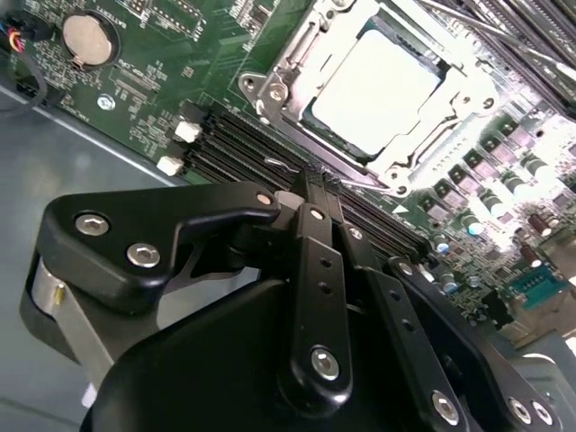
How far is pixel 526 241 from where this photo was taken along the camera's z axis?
0.664 feet

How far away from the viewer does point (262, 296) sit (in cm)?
8.1

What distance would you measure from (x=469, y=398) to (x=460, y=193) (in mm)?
124

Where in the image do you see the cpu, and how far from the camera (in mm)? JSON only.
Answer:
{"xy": [378, 85], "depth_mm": 152}

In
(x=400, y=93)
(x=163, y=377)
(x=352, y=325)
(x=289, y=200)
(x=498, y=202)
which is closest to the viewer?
(x=163, y=377)

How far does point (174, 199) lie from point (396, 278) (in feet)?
0.23

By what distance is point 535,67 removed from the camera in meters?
0.15

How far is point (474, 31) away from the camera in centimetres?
14.5

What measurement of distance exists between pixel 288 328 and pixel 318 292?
13mm

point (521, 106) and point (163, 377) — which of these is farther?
point (521, 106)

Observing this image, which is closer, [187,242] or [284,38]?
[187,242]

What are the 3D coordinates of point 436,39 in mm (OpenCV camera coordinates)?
(62, -72, 146)

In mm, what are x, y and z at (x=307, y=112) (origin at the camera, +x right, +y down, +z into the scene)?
(9, -46, 163)

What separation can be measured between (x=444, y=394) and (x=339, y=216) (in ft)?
0.24

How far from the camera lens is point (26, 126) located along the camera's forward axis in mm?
157

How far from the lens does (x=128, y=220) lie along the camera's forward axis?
78mm

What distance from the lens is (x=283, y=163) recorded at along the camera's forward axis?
180 mm

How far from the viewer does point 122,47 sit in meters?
0.16
